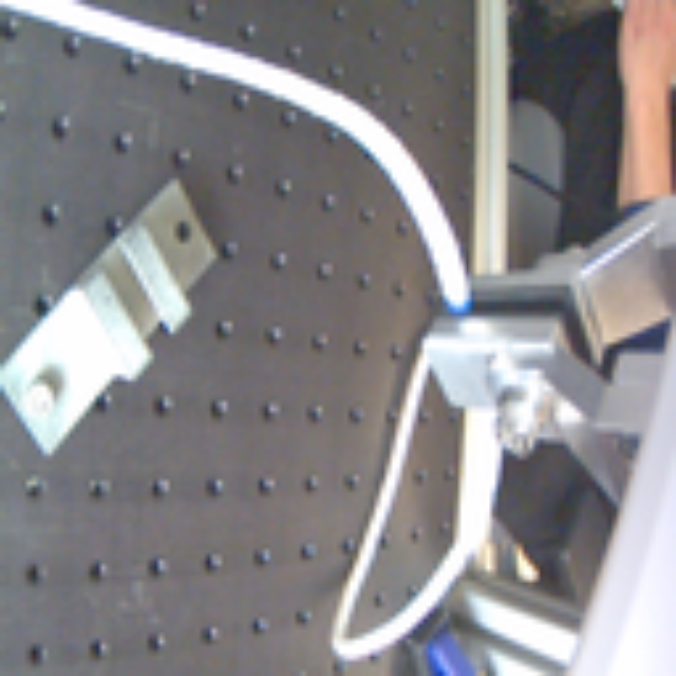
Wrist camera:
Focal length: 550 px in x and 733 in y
flat two-hole bracket visible: True
the spot at pixel x=583, y=118 camera range (millimeters): 870
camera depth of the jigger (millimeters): No jigger in view
